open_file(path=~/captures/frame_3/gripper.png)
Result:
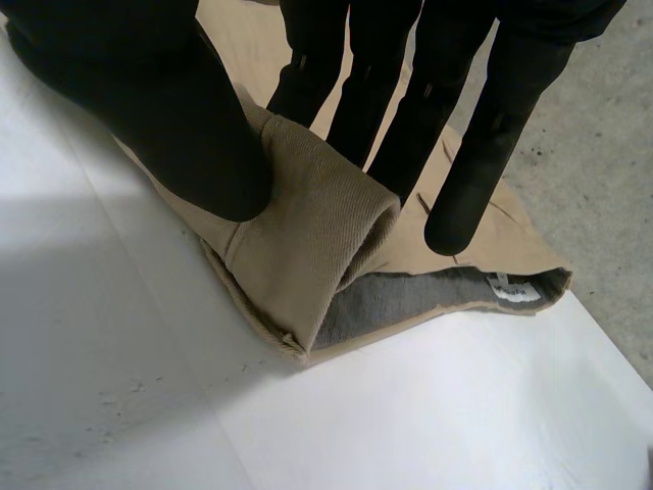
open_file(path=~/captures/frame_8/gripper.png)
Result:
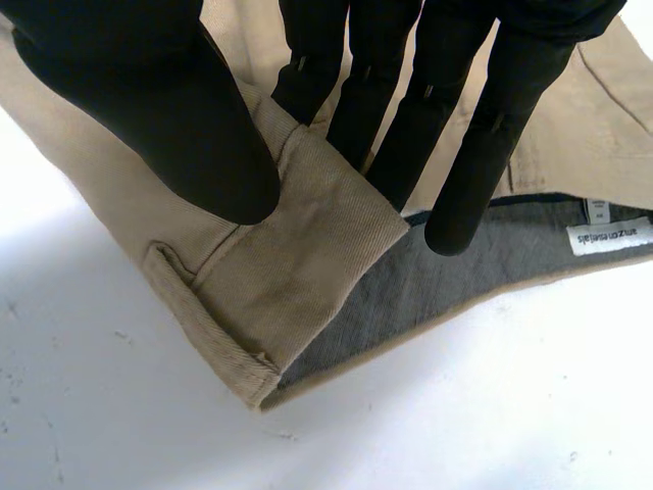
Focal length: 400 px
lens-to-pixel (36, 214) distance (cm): 12.7
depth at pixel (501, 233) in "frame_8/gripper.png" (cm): 20.2
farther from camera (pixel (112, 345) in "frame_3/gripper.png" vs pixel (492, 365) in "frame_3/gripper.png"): pixel (492, 365) in "frame_3/gripper.png"
